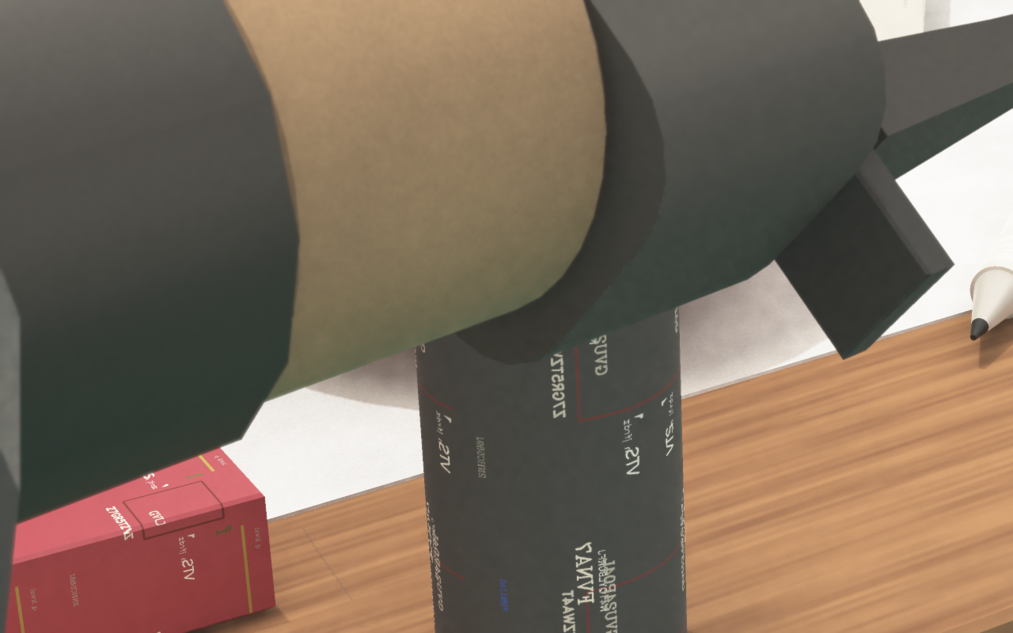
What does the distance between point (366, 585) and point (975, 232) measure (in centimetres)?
25.0

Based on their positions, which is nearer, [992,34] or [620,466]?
[992,34]

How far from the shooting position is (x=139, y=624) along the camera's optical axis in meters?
0.576

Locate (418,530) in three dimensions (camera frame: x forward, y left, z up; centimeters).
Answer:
(62.3, 2.1, -5.0)

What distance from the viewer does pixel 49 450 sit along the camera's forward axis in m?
0.285

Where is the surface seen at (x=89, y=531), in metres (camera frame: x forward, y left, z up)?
(0.567, 0.089, -0.046)

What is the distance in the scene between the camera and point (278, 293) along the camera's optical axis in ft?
0.980

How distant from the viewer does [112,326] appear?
283 mm

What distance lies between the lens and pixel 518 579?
0.527 meters

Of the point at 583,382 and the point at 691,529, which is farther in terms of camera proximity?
the point at 691,529

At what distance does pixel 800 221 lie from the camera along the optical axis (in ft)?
1.215

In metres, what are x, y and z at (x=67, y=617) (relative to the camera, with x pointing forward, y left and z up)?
(0.568, 0.094, -0.064)

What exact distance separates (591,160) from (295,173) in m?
0.047

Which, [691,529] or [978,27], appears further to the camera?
[691,529]

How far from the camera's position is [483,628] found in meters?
0.536

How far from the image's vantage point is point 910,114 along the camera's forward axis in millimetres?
373

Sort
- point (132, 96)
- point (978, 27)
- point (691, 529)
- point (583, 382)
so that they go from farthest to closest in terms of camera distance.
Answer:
point (691, 529)
point (583, 382)
point (978, 27)
point (132, 96)

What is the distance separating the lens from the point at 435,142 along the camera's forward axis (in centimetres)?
31.3

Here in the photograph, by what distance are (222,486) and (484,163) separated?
0.906ft

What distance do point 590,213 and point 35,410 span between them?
8.6 cm

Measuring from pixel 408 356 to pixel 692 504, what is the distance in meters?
0.112

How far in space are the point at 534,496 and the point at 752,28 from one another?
19.2 centimetres

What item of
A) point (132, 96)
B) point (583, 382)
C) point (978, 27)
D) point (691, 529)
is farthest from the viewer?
point (691, 529)
